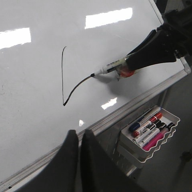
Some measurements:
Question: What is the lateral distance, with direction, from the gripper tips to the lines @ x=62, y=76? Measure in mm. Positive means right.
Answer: -26

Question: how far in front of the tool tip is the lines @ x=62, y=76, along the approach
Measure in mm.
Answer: 205

